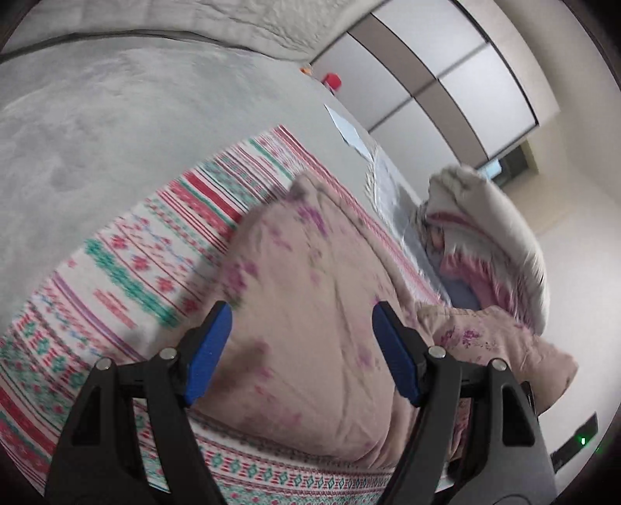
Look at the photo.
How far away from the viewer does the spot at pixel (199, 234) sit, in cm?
I'd say 22.7 centimeters.
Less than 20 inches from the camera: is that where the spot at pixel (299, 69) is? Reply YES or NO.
NO.
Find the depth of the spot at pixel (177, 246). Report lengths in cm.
It's 20.5 centimeters away.
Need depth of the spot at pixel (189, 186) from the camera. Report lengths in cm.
Approximately 24.7 centimeters.
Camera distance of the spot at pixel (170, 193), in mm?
Maybe 224 millimeters.
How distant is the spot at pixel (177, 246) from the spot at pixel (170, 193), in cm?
Somewhere around 6.5 centimeters.
